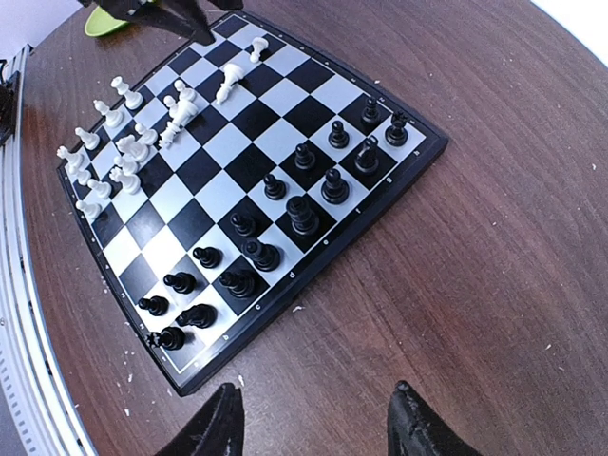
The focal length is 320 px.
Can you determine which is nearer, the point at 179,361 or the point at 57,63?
the point at 179,361

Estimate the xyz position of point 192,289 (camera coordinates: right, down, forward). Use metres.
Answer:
(-0.085, 0.046, 0.221)

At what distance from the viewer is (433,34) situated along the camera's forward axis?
0.28 meters

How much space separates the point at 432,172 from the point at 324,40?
6.99 inches

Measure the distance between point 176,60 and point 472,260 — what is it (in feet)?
1.12

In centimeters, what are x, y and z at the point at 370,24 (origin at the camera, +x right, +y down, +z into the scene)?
(6.5, -21.4, 29.4)

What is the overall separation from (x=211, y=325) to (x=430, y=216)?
0.582 ft

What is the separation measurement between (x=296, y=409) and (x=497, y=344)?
5.97 inches

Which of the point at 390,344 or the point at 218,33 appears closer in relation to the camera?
the point at 390,344

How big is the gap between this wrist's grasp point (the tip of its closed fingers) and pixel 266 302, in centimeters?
12.3

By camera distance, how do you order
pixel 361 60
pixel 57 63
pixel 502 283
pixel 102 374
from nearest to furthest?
pixel 502 283
pixel 102 374
pixel 361 60
pixel 57 63

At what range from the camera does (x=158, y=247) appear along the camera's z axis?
0.769 feet

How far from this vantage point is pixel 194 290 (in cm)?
22.1

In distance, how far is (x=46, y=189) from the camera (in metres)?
0.30

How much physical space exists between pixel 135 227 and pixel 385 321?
21.0cm

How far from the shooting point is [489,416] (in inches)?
7.11

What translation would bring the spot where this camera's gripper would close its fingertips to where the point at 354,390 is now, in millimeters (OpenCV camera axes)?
(30, 60, 110)

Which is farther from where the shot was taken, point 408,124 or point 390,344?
point 408,124

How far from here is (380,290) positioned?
220mm

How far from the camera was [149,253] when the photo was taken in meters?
0.23

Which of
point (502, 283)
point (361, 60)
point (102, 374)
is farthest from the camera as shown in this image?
point (361, 60)

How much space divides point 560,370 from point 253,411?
0.780 feet

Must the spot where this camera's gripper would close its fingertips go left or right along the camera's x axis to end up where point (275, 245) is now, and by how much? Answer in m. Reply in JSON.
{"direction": "left", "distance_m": 0.025}

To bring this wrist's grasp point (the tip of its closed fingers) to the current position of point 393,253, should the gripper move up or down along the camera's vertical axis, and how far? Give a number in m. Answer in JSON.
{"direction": "up", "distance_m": 0.035}

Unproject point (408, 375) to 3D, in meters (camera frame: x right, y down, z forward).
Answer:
(0.069, 0.104, 0.200)

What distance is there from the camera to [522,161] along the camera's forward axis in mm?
230

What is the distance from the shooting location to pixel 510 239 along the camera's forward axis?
215mm
